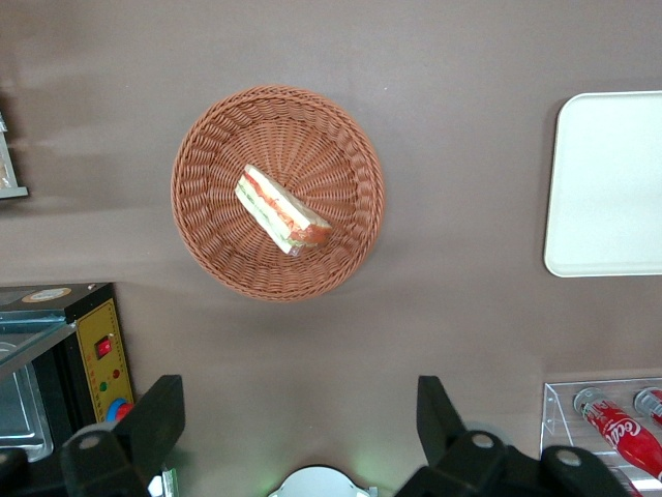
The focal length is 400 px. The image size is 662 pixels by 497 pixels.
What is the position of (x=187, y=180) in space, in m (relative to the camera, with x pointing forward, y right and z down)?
(0.561, -0.205, -0.103)

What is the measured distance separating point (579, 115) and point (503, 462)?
0.61 meters

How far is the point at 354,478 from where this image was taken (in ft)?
2.37

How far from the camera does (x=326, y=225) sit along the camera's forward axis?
0.55 m

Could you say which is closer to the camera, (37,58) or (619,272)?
(37,58)

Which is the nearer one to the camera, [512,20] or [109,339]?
[512,20]

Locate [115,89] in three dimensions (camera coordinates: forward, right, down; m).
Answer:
(0.569, -0.312, -0.234)

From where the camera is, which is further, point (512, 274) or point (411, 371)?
point (411, 371)

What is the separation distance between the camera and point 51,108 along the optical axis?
1.893 ft

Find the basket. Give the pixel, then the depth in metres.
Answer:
(207, 238), 0.592 metres

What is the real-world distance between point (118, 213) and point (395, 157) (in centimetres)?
42.9

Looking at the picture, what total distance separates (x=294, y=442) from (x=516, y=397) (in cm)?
39.0

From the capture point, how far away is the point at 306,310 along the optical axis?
644mm

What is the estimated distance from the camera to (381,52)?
0.55m

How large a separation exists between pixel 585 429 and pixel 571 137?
49.1cm

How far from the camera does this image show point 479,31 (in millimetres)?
542

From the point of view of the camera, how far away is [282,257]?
0.61 metres

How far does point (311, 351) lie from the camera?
2.169 ft
